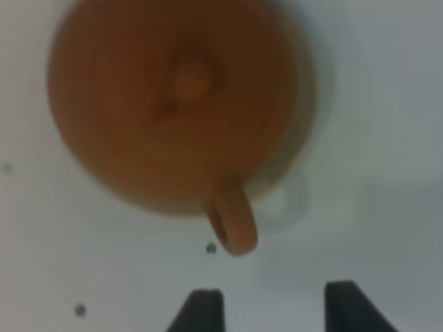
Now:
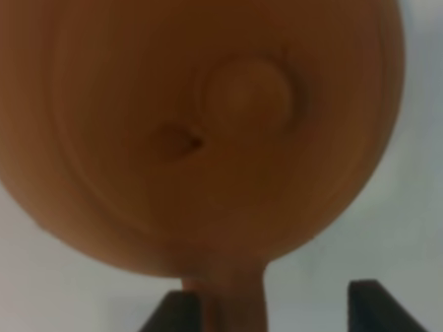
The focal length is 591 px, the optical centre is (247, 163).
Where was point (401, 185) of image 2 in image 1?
[348, 137]
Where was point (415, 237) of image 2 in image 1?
[371, 172]
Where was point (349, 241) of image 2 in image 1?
[322, 185]
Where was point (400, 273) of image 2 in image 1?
[367, 200]
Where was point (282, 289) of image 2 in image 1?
[283, 229]
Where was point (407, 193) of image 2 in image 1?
[354, 142]
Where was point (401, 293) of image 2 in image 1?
[372, 215]
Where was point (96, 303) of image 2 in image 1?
[158, 263]
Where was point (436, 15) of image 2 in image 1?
[336, 18]
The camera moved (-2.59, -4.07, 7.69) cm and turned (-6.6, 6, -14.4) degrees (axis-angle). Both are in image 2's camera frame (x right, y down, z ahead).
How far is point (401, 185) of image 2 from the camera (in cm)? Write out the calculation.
Same point in image 1: (348, 137)
Lens distortion: small
Without the rotation = (348, 137) rotated by (6.6, -6, 14.4) degrees = (298, 88)
Parallax in x = 298 − 401 = -103 px
Pixels from centre = 298 − 247 = 51 px
Depth = (focal length × move right − pixels from centre × move ahead) / parallax = (591 × (-2.59) − 51 × 7.69) / (-103) = (-1530.69 − 392.19) / (-103) = -1922.88 / (-103) = 18.7 cm
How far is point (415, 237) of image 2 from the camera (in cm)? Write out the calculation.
Same point in image 1: (371, 172)
Lens distortion: small
Without the rotation = (371, 172) rotated by (6.6, -6, 14.4) degrees = (311, 127)
Parallax in y = 127 − 237 = -110 px
Pixels from centre = 127 − 163 = -36 px
Depth = (focal length × move down − pixels from centre × move ahead) / parallax = (591 × (-4.07) − (-36) × 7.69) / (-110) = (-2405.37 − (-276.84)) / (-110) = -2128.53 / (-110) = 19.4 cm
